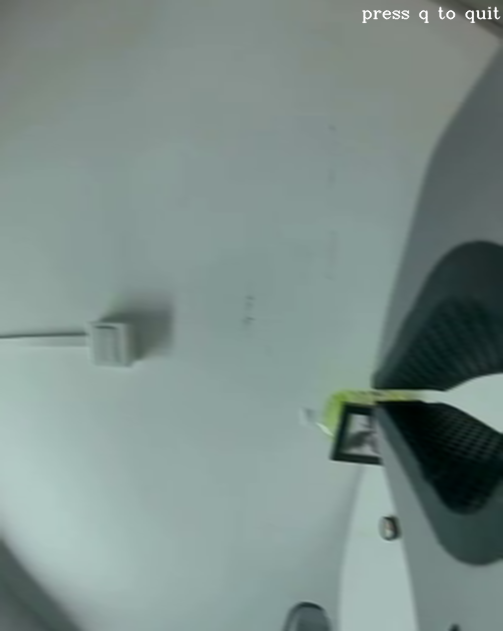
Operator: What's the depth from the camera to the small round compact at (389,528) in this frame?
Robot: The photo places the small round compact at (389,528) at a depth of 35.1 cm.
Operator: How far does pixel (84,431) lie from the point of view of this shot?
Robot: In camera coordinates, pixel (84,431) has a depth of 54.1 cm.
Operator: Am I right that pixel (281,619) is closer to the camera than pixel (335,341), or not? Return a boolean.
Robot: False
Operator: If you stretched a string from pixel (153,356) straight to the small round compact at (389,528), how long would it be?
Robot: As the crow flies, pixel (153,356) to the small round compact at (389,528) is 60.1 cm.
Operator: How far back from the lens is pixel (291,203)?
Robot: Along the camera's viewing axis, pixel (291,203) is 48.9 cm out.
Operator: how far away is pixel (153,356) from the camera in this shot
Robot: Along the camera's viewing axis, pixel (153,356) is 52.0 cm out.
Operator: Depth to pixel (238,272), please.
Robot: Pixel (238,272) appears at a camera distance of 50.3 cm.
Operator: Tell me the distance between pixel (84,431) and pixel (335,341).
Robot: Straight-line distance, pixel (84,431) to pixel (335,341): 64.5 cm.
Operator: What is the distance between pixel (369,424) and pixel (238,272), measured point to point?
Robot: The distance from pixel (369,424) to pixel (238,272) is 36.3 cm.
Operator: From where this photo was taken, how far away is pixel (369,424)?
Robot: Measured from the camera, pixel (369,424) is 39.2 cm away.
